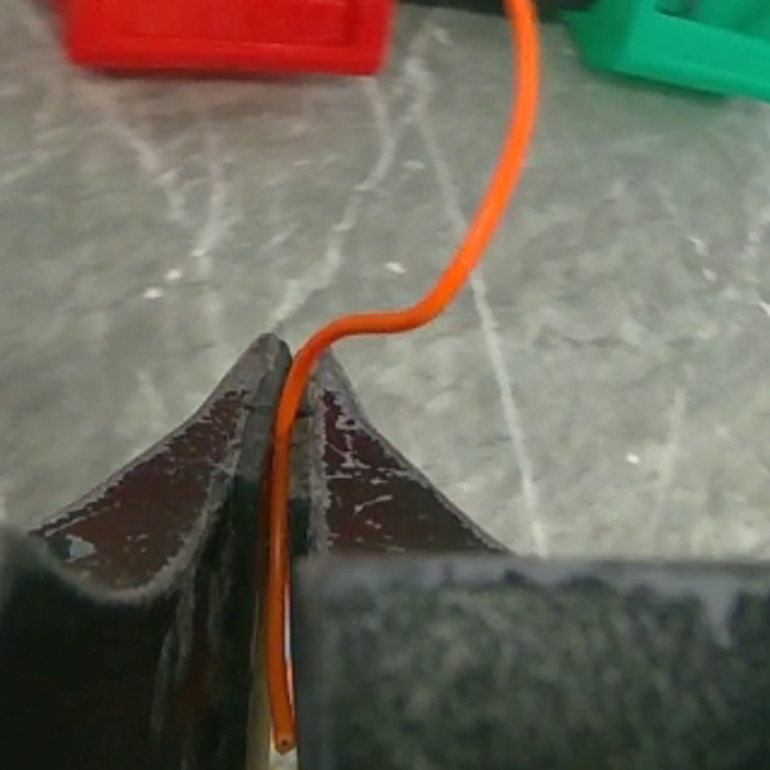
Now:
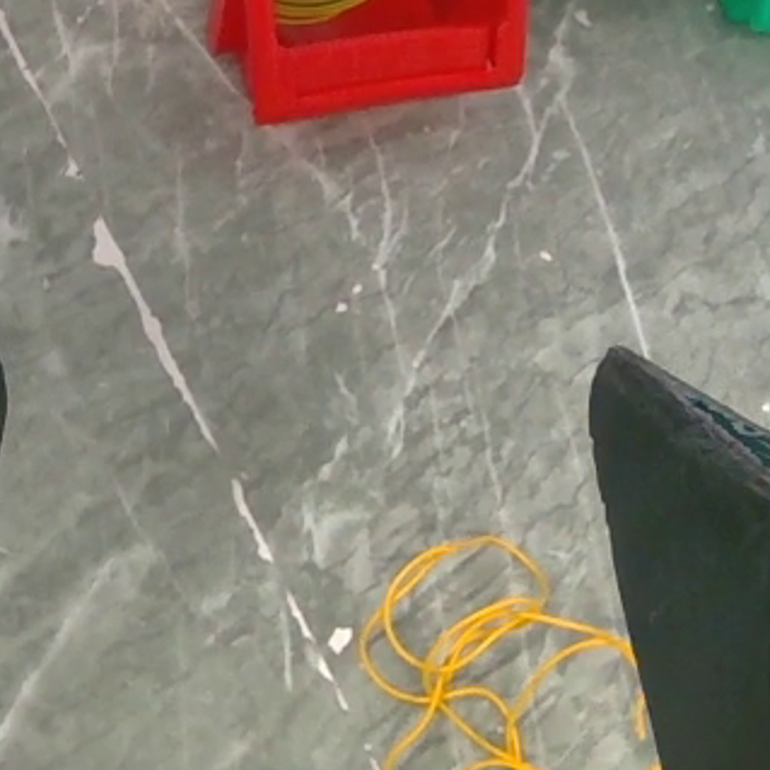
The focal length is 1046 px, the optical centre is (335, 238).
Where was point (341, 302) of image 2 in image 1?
[152, 288]
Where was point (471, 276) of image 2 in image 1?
[311, 278]
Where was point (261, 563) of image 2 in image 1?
hidden
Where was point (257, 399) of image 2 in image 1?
[33, 389]
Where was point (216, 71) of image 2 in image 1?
[25, 14]
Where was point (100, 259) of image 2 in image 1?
out of view
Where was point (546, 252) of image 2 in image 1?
[397, 264]
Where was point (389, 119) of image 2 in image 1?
[227, 99]
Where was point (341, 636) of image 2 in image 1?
hidden
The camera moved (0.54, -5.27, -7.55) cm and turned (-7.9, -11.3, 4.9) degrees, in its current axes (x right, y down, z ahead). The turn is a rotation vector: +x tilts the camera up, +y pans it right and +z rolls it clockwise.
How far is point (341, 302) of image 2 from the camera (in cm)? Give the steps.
Same point in image 1: (152, 288)
Lens distortion: small
With the camera's turn undone = (152, 288) rotated by (7.9, 11.3, -4.9) degrees = (359, 150)
Disparity in y = 150 - 302 = -152 px
Pixels from centre = 150 - 238 = -88 px
Depth = (focal length * move down - pixels from centre * move ahead) / disparity = (1046 * (-5.27) - (-88) * (-7.55)) / (-152) = (-5512.42 - 664.4) / (-152) = -6176.82 / (-152) = 40.6 cm
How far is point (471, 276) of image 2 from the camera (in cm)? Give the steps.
Same point in image 1: (311, 278)
Lens distortion: small
With the camera's turn undone = (311, 278) rotated by (7.9, 11.3, -4.9) degrees = (517, 126)
Disparity in y = 126 - 276 = -150 px
Pixels from centre = 126 - 238 = -112 px
Depth = (focal length * move down - pixels from centre * move ahead) / disparity = (1046 * (-5.27) - (-112) * (-7.55)) / (-150) = (-5512.42 - 845.6) / (-150) = -6358.02 / (-150) = 42.4 cm
